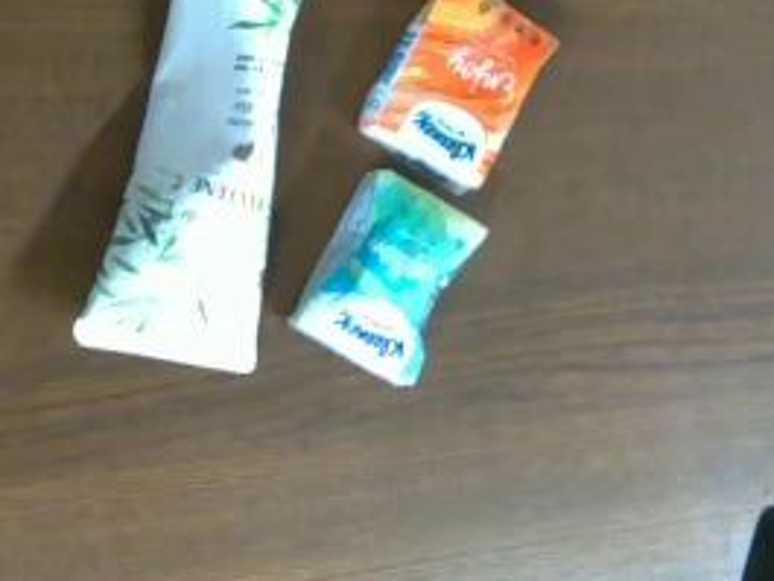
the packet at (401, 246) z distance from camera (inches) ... 14.4
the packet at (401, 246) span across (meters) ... 0.048
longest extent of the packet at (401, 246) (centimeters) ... 7.3
